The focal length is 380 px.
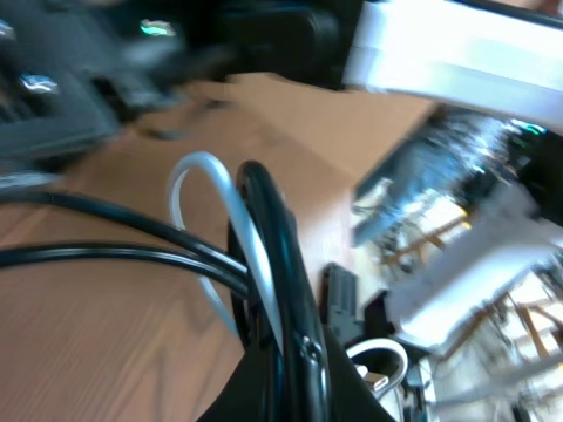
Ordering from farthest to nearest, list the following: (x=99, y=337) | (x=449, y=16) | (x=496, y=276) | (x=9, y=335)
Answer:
1. (x=99, y=337)
2. (x=9, y=335)
3. (x=496, y=276)
4. (x=449, y=16)

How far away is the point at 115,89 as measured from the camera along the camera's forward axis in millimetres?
156

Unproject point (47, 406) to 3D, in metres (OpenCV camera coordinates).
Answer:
(-0.204, 0.171, 0.338)

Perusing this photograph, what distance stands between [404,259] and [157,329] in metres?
2.389

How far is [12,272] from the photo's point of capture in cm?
38.9

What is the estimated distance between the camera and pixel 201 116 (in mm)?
762

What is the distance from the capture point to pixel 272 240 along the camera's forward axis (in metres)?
0.087

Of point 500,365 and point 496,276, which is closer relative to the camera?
point 496,276

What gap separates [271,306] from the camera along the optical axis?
8.1cm

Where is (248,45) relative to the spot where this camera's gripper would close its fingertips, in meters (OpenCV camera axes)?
(-0.020, -0.120, 0.103)

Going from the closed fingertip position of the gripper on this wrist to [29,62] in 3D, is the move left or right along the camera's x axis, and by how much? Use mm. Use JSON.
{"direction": "left", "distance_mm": 87}

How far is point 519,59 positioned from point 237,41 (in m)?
0.155

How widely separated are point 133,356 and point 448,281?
1.078ft

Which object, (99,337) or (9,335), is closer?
(9,335)

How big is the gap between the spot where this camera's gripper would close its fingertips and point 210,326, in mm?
410

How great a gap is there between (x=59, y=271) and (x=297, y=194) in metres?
0.468

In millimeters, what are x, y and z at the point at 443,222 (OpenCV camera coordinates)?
(1458, 101, 3358)

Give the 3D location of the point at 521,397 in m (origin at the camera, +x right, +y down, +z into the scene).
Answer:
(1.578, 1.232, 2.421)

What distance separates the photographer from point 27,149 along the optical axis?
0.128 m

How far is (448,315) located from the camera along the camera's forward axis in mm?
374

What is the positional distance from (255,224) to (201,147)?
634 mm

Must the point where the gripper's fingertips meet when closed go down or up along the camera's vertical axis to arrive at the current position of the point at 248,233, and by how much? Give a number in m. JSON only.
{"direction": "up", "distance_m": 0.028}

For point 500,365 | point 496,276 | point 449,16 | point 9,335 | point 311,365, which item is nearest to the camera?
point 311,365

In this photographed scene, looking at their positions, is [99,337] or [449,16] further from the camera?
[99,337]

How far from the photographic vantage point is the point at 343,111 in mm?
874

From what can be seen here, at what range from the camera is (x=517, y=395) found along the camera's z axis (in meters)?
2.428
